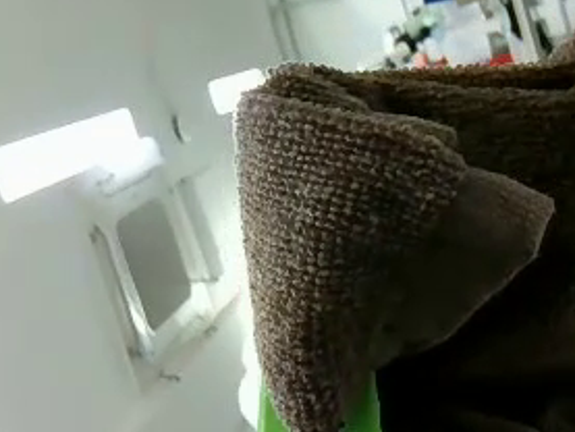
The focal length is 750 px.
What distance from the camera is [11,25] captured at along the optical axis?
2.658 metres

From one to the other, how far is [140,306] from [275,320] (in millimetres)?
3011

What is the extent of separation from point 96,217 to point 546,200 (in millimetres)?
2921

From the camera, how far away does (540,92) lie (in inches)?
5.48

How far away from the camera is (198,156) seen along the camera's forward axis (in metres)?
3.970

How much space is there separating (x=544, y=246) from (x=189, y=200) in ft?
11.936

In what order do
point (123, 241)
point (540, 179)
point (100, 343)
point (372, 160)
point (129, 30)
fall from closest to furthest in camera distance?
point (372, 160) → point (540, 179) → point (100, 343) → point (123, 241) → point (129, 30)

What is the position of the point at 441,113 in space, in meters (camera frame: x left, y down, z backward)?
(-0.029, -0.019, -0.140)

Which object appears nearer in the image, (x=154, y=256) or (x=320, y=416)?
(x=320, y=416)

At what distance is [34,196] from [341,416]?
2623 mm

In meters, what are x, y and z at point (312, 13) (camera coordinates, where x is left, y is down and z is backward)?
(-0.181, -1.463, -5.350)

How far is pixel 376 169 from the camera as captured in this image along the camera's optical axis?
12.0 cm

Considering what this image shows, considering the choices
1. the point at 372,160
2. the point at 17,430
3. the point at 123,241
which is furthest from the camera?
the point at 123,241

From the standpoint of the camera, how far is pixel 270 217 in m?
0.128

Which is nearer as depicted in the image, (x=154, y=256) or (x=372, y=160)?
(x=372, y=160)

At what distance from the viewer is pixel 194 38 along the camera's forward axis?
4263mm

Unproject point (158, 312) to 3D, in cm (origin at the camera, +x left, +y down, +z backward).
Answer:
(55.2, 41.8, -321.4)

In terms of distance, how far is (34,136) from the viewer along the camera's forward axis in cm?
266.0

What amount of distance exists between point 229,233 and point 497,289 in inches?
157.70

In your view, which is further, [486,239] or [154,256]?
[154,256]

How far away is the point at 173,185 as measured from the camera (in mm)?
3614

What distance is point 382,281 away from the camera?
0.411ft

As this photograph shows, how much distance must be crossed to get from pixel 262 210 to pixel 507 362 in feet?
0.207
